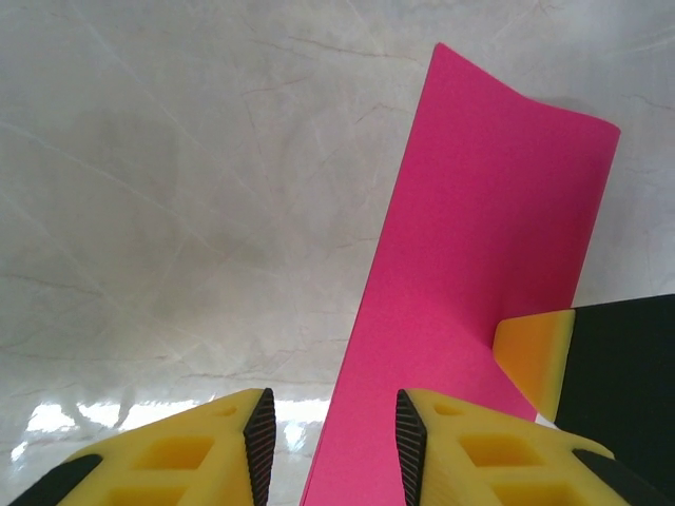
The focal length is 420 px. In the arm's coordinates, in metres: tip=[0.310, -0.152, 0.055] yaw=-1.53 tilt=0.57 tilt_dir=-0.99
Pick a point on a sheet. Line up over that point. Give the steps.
Sheet: pixel (474, 241)
Spot straight below the gripper: (272, 350)
Gap right in the image ~ 0.080 m
Gap up in the image ~ 0.028 m
Image right, in the arm's axes = (cos(yaw), sin(yaw)) = (cos(-1.53), sin(-1.53)) = (0.041, -0.999)
Image up, in the arm's axes = (-sin(yaw), cos(yaw)) = (0.999, 0.041)
Move = gap right * image right + gap up * image up = 0.080 * (0.041, -0.999) + 0.028 * (0.999, 0.041) = (0.031, -0.079) m
Target = tip + move = (0.310, -0.152) + (0.031, -0.079) = (0.341, -0.231) m
Distance to move = sqrt(0.031**2 + (-0.079)**2) = 0.085 m
Lined up to begin with (within 0.02 m)? 0.085 >= 0.02, so no
